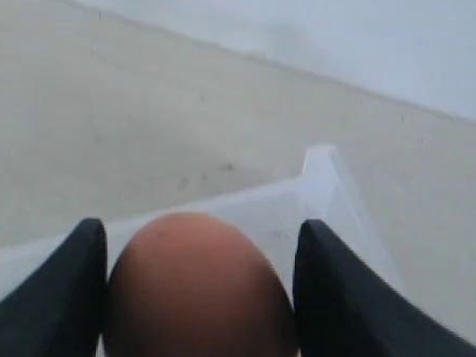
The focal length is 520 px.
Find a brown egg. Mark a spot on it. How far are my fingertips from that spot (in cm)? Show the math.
Where the fingertips would meet: at (204, 257), depth ~ 12.0 cm
Brown egg: at (200, 315), depth ~ 9.1 cm
Ahead = object depth - fingertip depth = 9.1 - 12.0 = -2.9 cm
Right of the fingertips ~ -0.1 cm
Down from the fingertips ~ 0.2 cm
Straight-line distance = sqrt(ahead**2 + right**2 + down**2) = sqrt((-2.9)**2 + (-0.1)**2 + 0.2**2) = 2.9 cm
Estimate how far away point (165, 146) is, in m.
0.44
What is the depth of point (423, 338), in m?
0.07
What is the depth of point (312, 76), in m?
0.48
